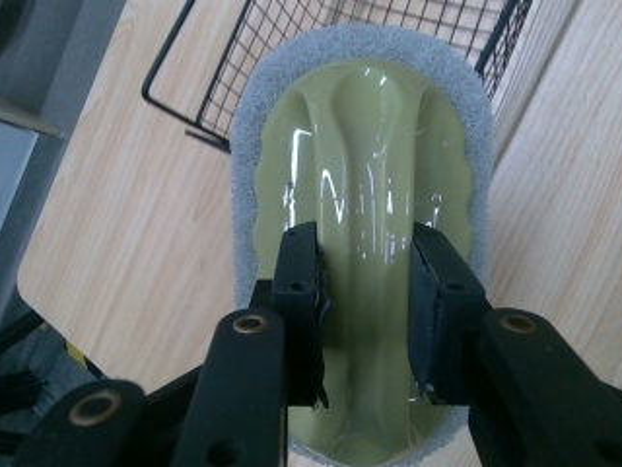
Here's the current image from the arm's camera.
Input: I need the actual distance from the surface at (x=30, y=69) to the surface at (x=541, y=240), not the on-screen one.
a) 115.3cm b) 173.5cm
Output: b) 173.5cm
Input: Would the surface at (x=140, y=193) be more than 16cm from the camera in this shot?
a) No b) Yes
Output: b) Yes
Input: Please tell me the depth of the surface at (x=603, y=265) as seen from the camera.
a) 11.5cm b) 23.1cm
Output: b) 23.1cm
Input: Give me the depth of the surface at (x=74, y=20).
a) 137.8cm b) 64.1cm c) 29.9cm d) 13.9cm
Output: a) 137.8cm
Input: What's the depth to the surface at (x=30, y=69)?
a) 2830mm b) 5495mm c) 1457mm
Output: c) 1457mm
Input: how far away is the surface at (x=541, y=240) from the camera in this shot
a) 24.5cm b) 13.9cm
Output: a) 24.5cm
